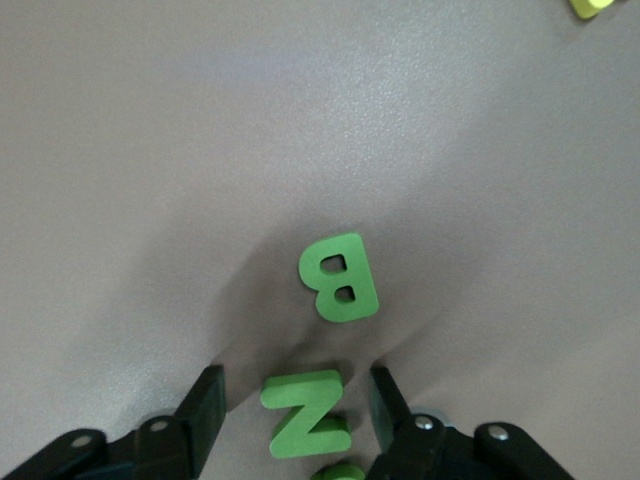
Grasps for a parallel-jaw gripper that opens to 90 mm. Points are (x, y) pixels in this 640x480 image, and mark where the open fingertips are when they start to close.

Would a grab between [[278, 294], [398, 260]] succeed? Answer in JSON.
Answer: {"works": true}

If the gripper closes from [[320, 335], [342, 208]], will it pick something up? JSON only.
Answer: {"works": true}

